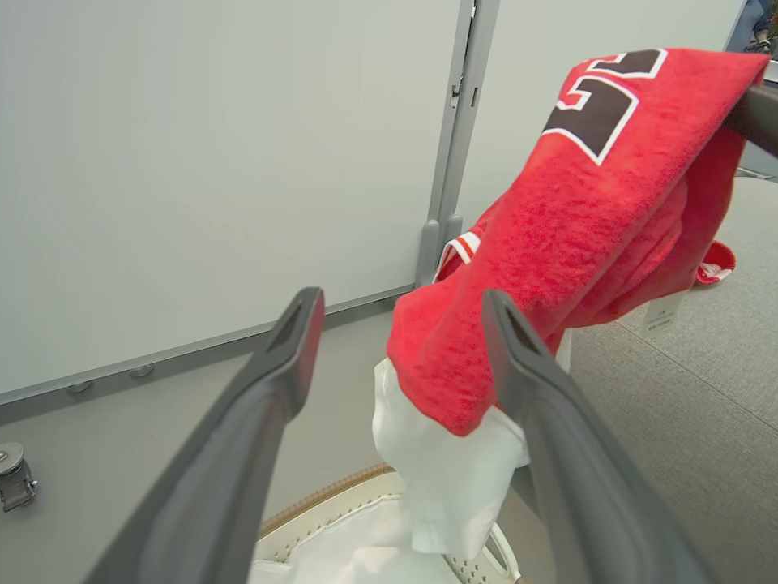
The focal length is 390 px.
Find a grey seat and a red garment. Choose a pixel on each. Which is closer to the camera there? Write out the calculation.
Grey seat: pixel (752, 402), depth ≈ 35.3 cm
Red garment: pixel (594, 234), depth ≈ 14.6 cm
Depths: 14.6 < 35.3
Answer: red garment
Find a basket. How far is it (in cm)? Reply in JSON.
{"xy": [367, 493], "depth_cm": 47.7}
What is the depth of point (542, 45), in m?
0.745
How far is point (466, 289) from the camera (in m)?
0.160
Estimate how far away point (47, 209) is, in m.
0.486
